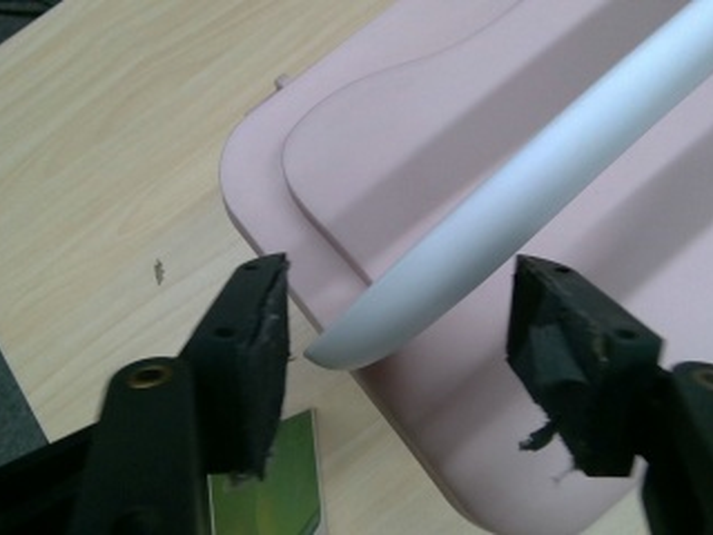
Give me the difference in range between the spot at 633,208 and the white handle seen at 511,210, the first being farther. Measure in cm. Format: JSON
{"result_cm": 7}
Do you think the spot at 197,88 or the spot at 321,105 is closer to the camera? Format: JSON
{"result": "spot at 321,105"}
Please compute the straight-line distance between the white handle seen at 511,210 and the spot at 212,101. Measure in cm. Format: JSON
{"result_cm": 29}
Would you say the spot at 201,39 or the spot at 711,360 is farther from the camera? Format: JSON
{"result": "spot at 201,39"}
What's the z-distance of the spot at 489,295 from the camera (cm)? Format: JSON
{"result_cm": 14}
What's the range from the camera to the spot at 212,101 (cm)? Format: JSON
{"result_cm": 32}
